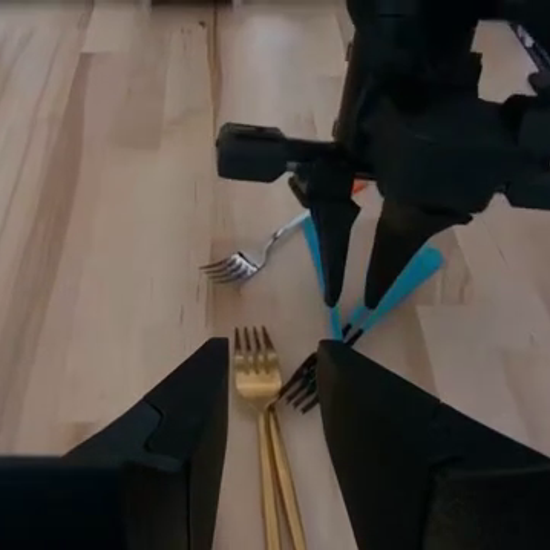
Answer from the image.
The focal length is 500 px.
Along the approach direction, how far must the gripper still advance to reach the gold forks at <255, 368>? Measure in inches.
Approximately 6.4 inches.
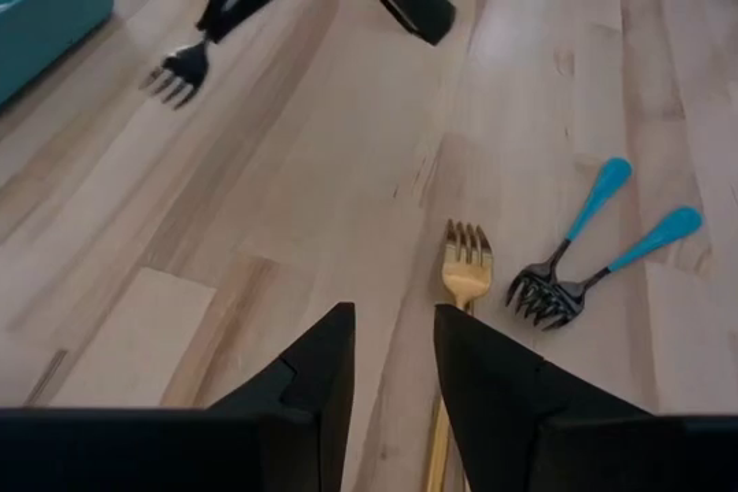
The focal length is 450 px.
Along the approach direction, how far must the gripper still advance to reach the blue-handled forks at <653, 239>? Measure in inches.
Approximately 6.7 inches.
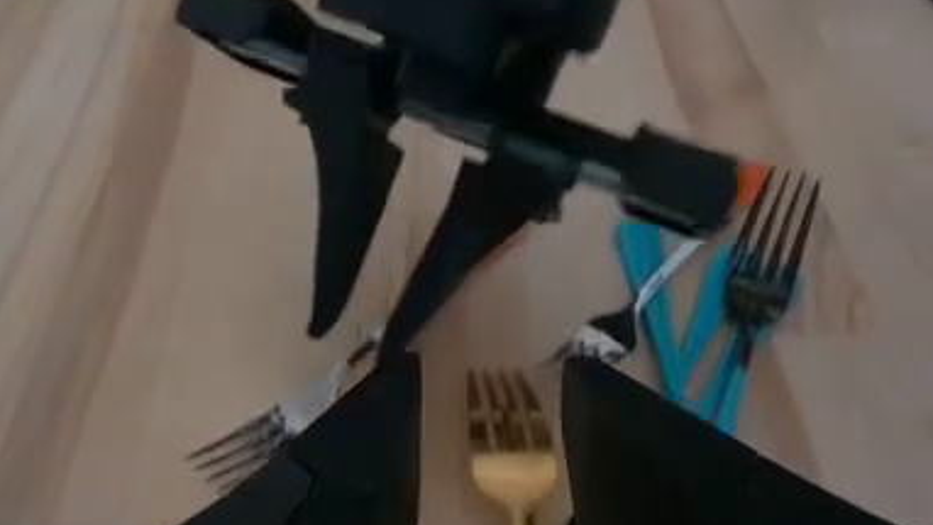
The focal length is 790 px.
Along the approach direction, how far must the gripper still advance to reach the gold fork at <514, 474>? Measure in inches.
Approximately 4.4 inches.
